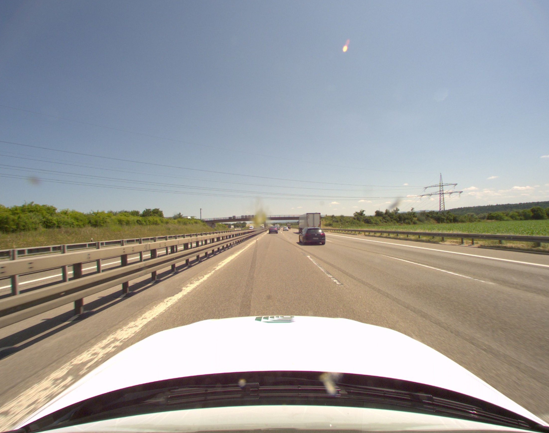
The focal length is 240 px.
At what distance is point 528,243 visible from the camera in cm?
1269

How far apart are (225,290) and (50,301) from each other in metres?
3.15

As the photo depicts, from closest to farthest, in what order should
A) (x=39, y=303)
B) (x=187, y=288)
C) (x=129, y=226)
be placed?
(x=39, y=303) < (x=187, y=288) < (x=129, y=226)

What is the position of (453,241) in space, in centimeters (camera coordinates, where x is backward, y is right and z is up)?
(-1848, 1365, -191)

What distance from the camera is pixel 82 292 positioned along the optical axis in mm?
3777

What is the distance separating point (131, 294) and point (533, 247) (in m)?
17.7

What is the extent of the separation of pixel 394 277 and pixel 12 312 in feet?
25.5

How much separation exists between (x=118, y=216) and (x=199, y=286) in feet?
173

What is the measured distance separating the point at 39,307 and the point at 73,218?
45780mm

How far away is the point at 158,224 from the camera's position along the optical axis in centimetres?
6718

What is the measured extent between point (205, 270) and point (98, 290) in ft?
14.0

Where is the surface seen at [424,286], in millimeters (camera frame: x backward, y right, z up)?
(-5800, 3611, -1667)

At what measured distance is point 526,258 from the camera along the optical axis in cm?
994

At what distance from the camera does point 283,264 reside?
31.1 ft

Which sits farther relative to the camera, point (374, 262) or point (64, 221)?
point (64, 221)

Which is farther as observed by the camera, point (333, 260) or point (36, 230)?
point (36, 230)

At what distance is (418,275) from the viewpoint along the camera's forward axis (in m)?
7.01

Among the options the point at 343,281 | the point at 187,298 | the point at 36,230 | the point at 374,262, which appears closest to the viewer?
the point at 187,298

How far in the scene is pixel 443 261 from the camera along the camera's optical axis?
955 cm

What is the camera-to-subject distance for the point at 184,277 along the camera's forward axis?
23.7ft

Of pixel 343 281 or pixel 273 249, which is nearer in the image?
pixel 343 281

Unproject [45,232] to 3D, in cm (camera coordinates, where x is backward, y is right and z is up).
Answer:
(-3109, -3016, -210)

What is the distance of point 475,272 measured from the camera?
7.32m
